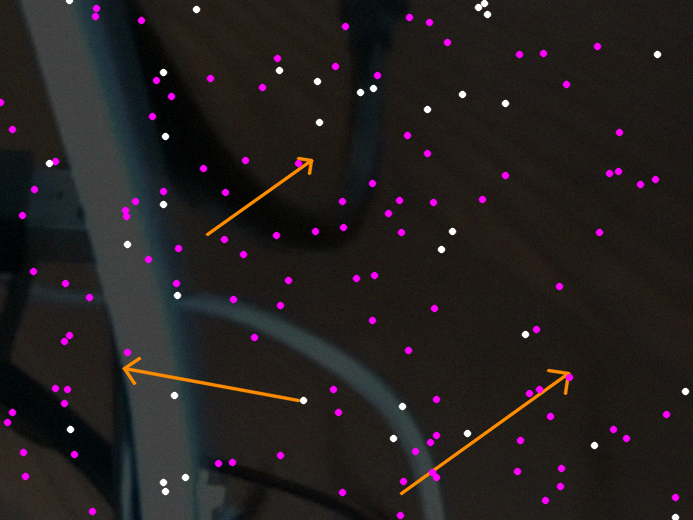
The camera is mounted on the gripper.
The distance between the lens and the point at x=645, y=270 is 14 inches.
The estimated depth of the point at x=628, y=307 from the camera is 13 inches.
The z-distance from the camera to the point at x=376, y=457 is 13 inches.
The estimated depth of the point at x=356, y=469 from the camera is 13 inches.
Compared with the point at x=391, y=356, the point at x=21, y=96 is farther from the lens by 5 inches.
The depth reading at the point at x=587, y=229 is 14 inches.
